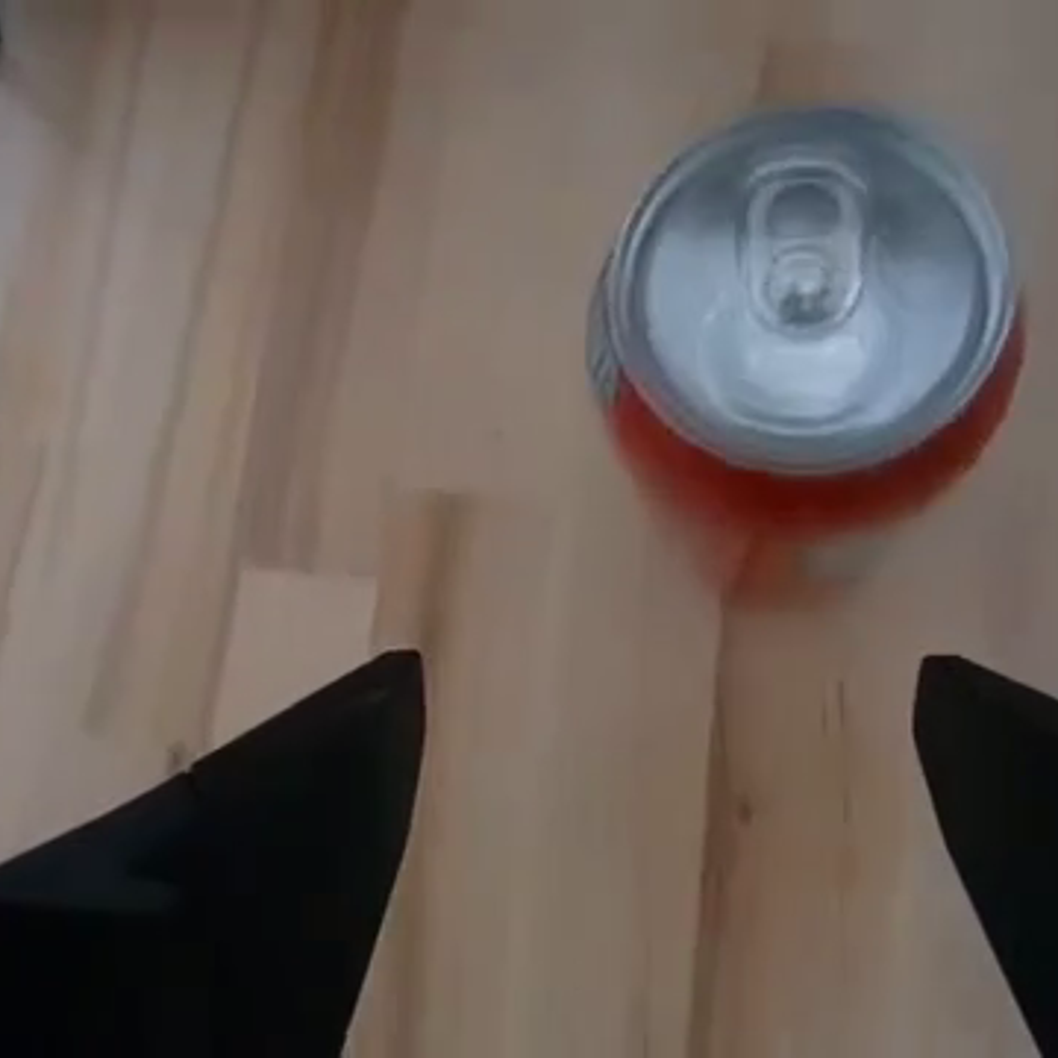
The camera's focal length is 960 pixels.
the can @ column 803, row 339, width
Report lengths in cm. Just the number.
6.2

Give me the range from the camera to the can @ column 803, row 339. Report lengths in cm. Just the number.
13.1

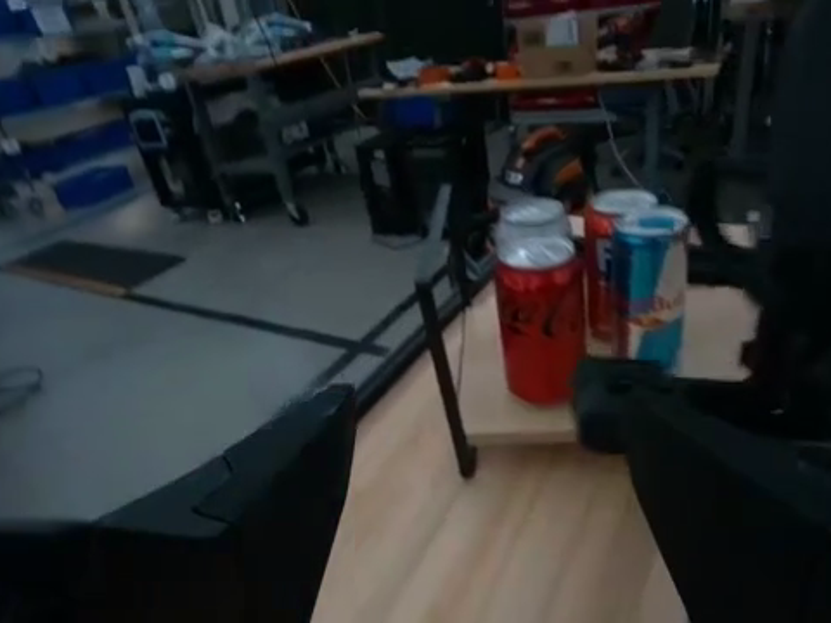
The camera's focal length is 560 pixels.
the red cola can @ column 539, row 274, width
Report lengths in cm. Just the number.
6.1

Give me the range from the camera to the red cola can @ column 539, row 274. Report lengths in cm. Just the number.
38.8

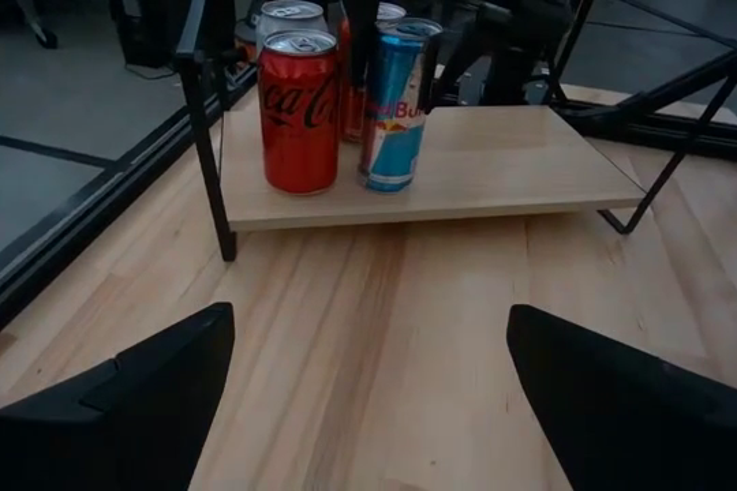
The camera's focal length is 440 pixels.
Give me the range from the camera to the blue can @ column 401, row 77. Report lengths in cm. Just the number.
34.3

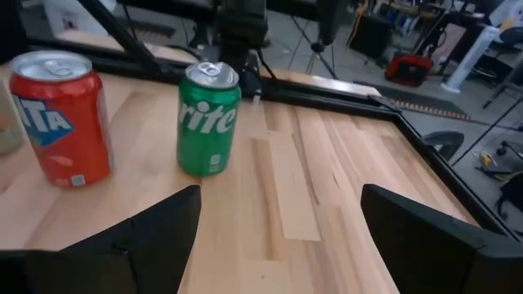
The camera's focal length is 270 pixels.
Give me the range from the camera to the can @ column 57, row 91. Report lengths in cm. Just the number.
20.7

